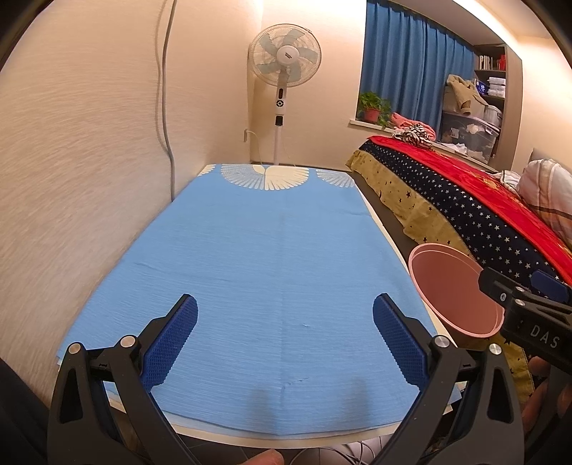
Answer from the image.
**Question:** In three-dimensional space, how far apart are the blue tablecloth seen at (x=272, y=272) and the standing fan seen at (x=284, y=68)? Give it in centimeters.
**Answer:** roughly 128.6cm

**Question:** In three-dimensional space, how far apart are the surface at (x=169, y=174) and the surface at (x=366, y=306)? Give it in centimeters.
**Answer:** roughly 46.5cm

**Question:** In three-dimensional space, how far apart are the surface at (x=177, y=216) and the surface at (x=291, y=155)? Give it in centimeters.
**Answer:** roughly 138.8cm

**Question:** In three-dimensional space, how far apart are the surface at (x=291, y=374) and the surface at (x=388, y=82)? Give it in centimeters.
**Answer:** roughly 261.6cm

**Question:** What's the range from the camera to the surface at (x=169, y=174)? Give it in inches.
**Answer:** roughly 17.1in

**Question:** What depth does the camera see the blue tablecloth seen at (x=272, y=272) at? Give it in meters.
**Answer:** roughly 0.307m

